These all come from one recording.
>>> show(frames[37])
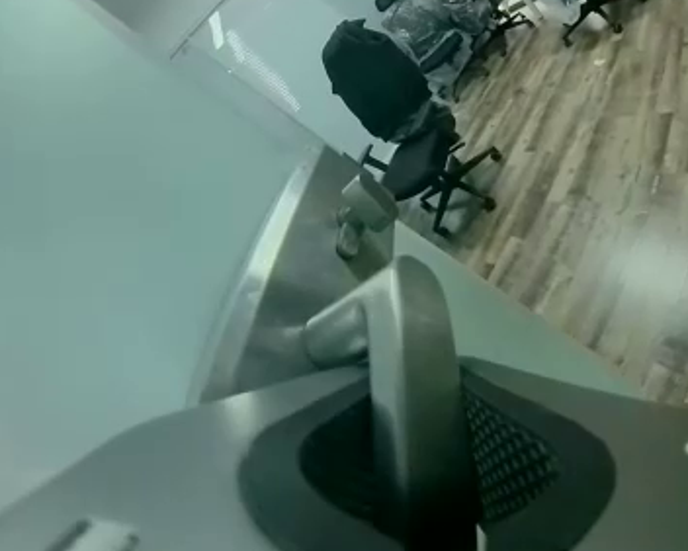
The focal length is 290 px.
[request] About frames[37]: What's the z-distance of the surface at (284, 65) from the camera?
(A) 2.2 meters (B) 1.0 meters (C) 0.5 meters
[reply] A
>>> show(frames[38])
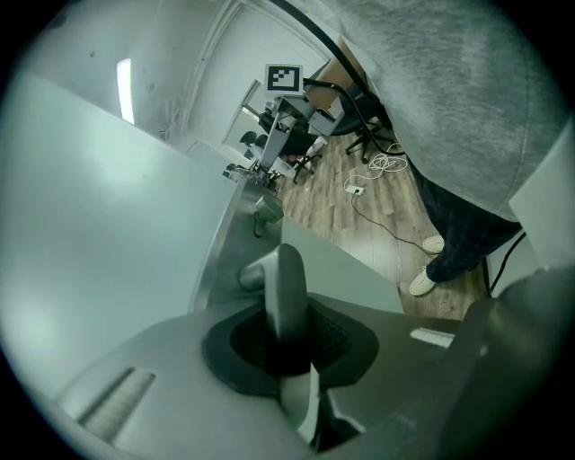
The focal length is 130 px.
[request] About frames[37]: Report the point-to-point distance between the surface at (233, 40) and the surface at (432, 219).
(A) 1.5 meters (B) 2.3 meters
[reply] B
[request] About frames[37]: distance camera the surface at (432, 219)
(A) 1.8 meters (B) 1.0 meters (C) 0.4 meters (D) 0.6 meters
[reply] A
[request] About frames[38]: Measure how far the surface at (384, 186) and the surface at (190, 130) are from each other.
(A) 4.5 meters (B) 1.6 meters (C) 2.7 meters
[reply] A
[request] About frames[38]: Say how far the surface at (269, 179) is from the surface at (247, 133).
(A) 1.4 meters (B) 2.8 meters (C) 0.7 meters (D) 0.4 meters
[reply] A
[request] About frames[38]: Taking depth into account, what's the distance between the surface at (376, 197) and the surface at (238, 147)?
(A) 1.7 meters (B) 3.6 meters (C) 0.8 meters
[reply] B
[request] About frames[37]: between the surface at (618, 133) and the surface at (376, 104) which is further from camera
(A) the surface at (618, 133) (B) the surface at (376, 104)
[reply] B
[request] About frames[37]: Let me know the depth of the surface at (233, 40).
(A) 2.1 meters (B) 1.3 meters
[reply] A
